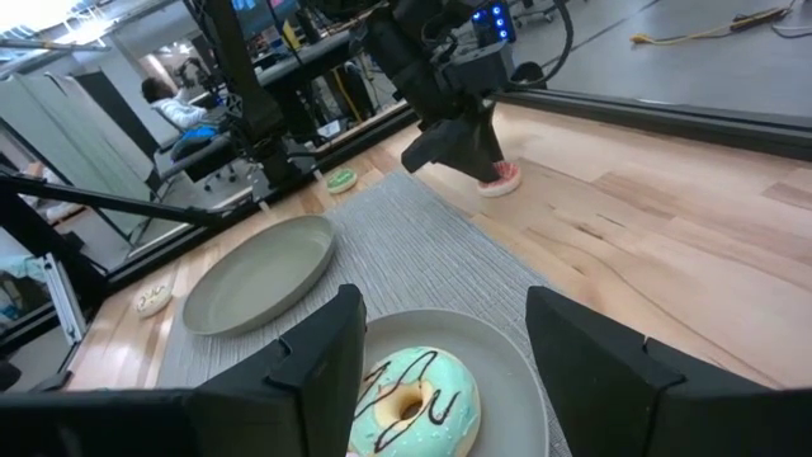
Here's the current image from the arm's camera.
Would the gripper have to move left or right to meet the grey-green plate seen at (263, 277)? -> left
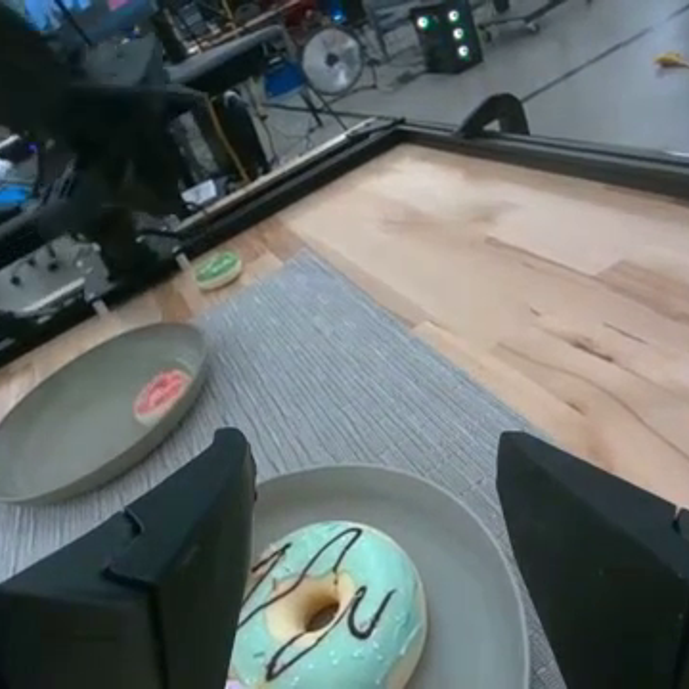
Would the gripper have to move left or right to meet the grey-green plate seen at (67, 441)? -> left
